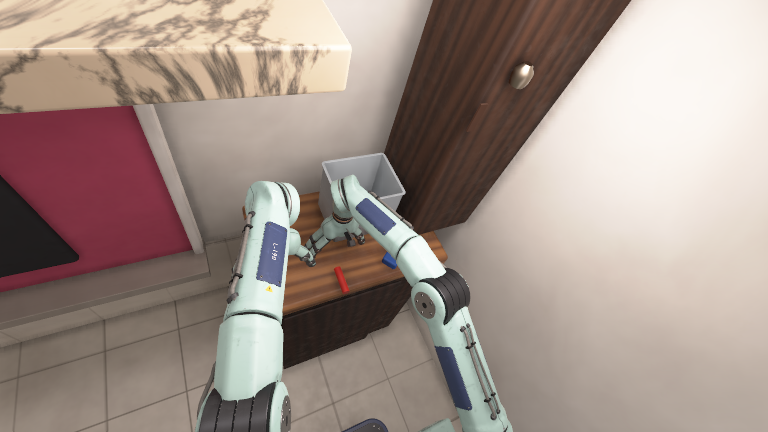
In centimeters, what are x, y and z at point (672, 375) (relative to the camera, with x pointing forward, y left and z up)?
(81.4, -67.7, -37.5)

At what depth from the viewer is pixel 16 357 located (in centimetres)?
150.7

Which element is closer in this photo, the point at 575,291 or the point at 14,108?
the point at 14,108

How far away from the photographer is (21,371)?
1.484m

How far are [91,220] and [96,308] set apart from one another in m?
0.736

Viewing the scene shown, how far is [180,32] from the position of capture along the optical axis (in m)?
0.427

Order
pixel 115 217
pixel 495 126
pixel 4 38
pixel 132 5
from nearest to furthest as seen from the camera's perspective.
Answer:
pixel 4 38 → pixel 132 5 → pixel 495 126 → pixel 115 217

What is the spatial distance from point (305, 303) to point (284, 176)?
55.5cm

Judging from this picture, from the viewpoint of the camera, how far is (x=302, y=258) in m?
0.840

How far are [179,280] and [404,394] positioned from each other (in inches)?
47.32

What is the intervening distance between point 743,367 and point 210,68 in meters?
1.088

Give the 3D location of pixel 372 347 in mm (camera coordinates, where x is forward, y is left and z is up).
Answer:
(1881, 62, -713)

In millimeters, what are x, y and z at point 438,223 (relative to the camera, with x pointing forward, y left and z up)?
(1298, -204, -28)

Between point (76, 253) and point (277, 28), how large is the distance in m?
1.189

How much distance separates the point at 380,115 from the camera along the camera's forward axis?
1.330m

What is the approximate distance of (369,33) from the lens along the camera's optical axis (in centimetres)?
103.1

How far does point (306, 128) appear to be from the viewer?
1.233 m

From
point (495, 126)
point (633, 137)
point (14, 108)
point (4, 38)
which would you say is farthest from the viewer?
point (495, 126)

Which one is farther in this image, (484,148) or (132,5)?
(484,148)

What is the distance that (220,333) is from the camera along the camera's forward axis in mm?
455

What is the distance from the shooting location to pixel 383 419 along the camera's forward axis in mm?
1696

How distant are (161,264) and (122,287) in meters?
0.142

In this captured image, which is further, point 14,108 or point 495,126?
point 495,126
